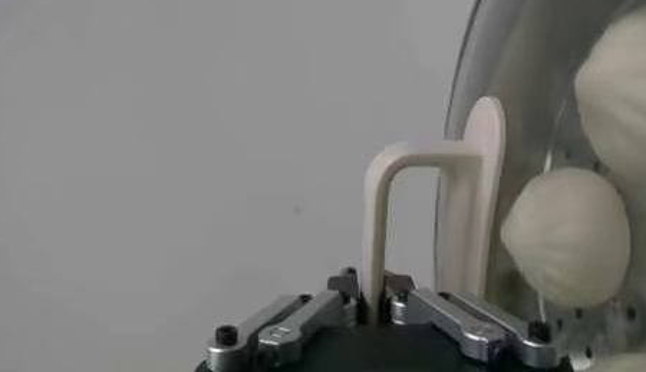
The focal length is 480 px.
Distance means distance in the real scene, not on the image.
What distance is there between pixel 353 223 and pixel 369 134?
0.334ft

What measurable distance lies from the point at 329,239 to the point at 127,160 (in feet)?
0.773

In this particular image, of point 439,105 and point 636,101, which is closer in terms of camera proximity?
point 636,101

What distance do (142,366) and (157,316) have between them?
6.8cm

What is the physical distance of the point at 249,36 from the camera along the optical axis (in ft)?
1.600

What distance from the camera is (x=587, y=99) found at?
0.220 meters

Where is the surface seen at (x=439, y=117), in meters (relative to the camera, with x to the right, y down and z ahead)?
(0.128, -0.076, 0.513)

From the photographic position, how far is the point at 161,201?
0.524 m

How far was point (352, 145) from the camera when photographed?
517 mm

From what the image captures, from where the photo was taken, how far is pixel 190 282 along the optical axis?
54.6 centimetres

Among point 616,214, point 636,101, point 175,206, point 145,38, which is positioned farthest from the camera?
point 175,206

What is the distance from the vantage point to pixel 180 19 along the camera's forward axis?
1.581 ft

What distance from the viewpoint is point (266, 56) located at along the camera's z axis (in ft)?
1.617

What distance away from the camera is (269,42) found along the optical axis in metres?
0.490

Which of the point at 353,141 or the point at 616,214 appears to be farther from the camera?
the point at 353,141

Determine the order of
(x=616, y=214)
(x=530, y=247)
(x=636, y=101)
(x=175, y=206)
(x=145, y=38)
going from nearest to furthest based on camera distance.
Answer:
(x=636, y=101)
(x=616, y=214)
(x=530, y=247)
(x=145, y=38)
(x=175, y=206)

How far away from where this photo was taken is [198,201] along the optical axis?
1.722 feet

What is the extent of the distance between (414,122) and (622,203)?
286 millimetres

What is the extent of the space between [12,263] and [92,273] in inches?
3.42

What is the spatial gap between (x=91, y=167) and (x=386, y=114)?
0.322 m

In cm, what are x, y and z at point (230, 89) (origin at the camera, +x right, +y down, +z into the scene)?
(-9.7, -10.1, 49.9)

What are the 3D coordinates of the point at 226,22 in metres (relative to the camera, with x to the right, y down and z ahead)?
(-0.099, -0.168, 0.484)

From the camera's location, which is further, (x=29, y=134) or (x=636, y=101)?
(x=29, y=134)
